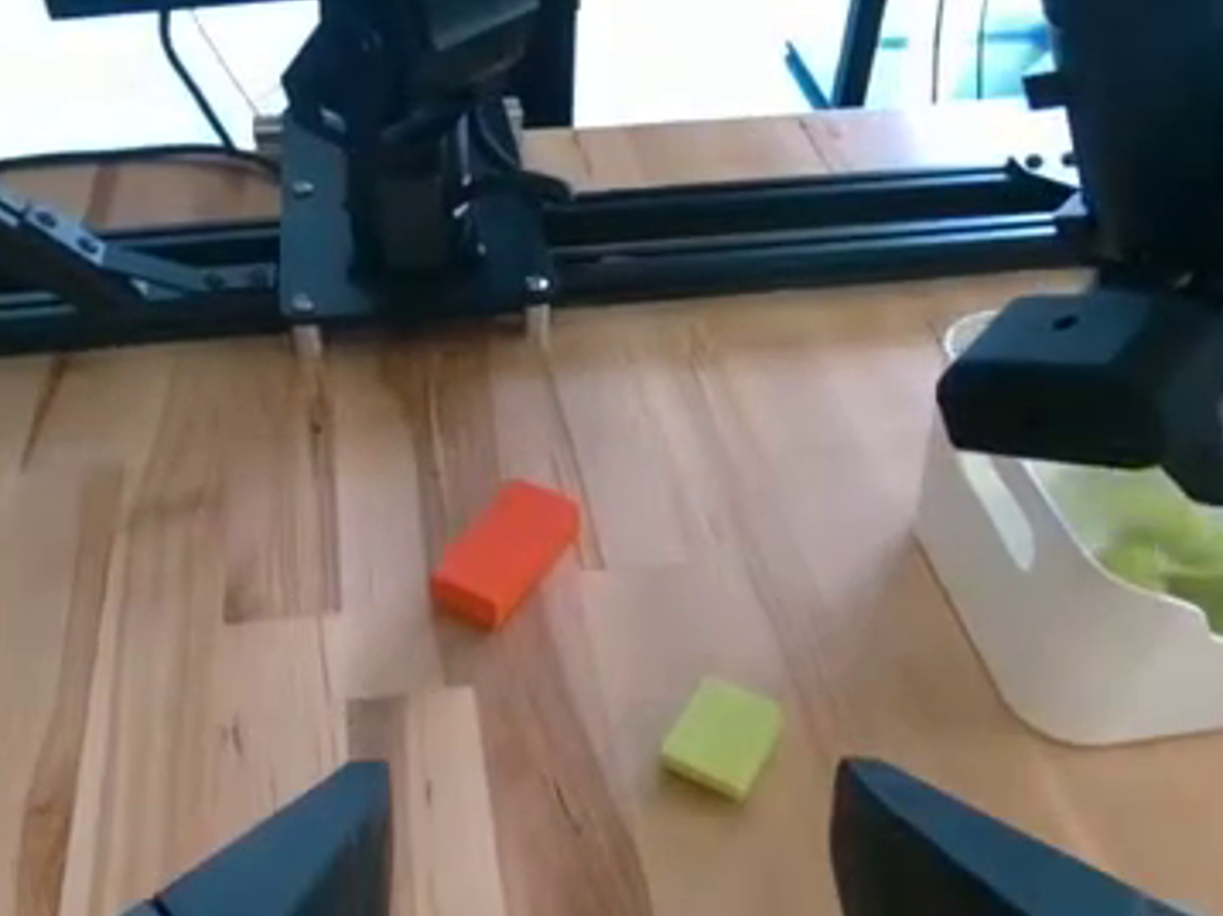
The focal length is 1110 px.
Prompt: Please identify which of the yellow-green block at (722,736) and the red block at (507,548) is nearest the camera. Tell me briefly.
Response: Looks like the yellow-green block.

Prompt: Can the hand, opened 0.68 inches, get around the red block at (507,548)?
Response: No.

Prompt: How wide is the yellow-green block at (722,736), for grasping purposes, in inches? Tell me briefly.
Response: My estimate is 1.2 inches.

